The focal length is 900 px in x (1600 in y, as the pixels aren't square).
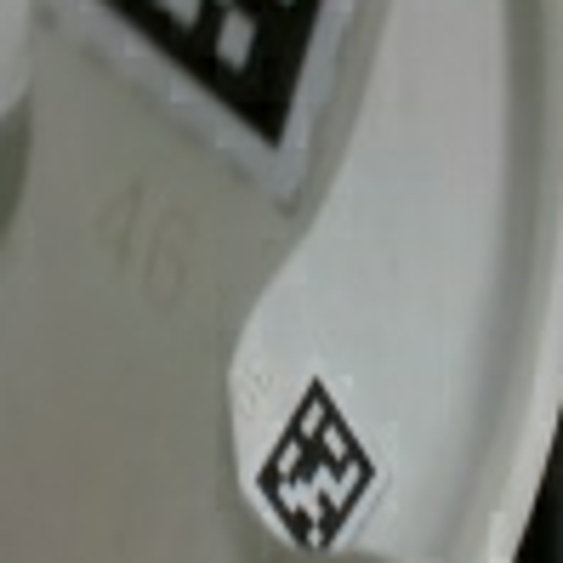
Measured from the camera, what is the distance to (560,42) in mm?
186

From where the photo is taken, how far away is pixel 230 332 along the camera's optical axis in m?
0.085

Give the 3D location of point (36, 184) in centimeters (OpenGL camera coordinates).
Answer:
(-2.2, 0.5, -8.1)

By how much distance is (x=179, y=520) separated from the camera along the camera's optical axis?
3.47 inches

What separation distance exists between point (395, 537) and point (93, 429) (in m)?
0.139

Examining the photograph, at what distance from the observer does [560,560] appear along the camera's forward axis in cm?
22.5

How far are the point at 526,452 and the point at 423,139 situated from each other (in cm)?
4.5

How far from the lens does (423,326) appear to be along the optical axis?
0.205m

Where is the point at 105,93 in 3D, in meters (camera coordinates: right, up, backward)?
(-0.016, 0.009, -0.080)

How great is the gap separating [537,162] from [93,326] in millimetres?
132

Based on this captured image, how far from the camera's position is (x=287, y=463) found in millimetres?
208

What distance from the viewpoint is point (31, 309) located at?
3.25 inches

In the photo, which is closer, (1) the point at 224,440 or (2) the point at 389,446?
(1) the point at 224,440

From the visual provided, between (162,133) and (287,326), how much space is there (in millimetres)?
122

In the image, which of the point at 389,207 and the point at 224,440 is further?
the point at 389,207

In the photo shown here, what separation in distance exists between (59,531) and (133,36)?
1.11 inches

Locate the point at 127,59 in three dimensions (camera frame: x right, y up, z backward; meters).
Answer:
(-0.014, 0.011, -0.080)

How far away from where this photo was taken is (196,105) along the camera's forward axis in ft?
0.266

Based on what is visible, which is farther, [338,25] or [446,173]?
[446,173]

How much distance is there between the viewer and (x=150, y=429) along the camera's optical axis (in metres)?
0.086

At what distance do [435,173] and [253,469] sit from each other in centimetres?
5.6
